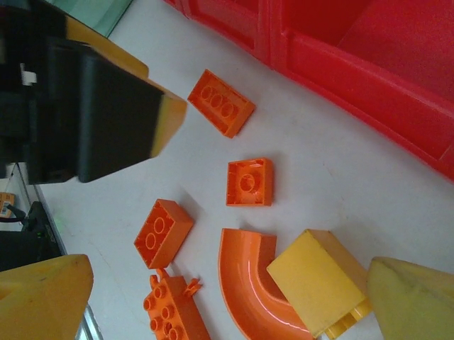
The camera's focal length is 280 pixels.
**Question:** Suppose a lens blur is added that grows stronger with distance from the camera. Which of the orange brick @ (225, 108) or the yellow block @ (319, 276) would be more blurred?
[1] the orange brick
[2] the yellow block
**Answer:** [1]

**Question:** Taking error as where the robot ended minus where it should be, in image x increasing rightward: if it should be at the orange brick @ (225, 108) but ended at the yellow block @ (319, 276), is the error positive or negative?
[1] positive
[2] negative
**Answer:** [1]

**Question:** Interpolating halfway from the yellow block @ (319, 276) toward the orange brick @ (225, 108), is the new point to the right or left of where you started?
[1] right
[2] left
**Answer:** [2]

**Question:** If a depth image from this camera shows near things brighter, would the yellow block @ (319, 276) appear darker than the orange brick @ (225, 108)?
[1] no
[2] yes
**Answer:** [1]

